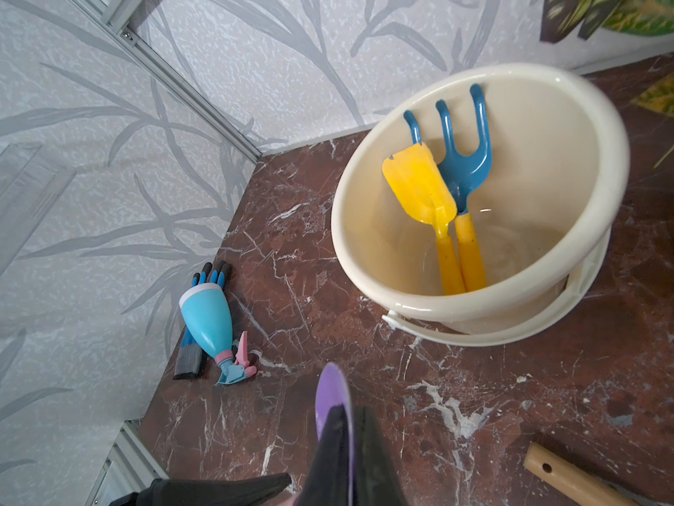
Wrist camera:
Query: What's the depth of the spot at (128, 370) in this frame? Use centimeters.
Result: 69 centimeters
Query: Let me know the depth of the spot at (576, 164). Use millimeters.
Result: 210 millimeters
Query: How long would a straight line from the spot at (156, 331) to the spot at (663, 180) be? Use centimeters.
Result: 94 centimeters
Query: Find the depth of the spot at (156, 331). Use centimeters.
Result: 73 centimeters
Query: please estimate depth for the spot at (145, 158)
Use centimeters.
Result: 69 centimeters
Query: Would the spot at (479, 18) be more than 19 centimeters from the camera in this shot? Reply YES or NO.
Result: YES
